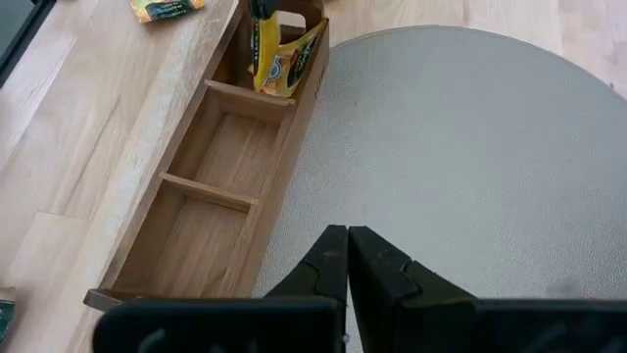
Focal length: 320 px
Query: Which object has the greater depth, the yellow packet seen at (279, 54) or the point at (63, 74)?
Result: The point at (63, 74).
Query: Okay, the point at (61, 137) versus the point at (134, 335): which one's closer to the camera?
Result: The point at (134, 335).
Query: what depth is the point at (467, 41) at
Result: Around 11.6 inches.
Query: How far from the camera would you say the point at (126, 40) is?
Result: Around 12.1 inches.
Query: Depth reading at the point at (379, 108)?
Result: Around 10.8 inches.
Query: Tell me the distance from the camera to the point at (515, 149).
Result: Around 10.1 inches.
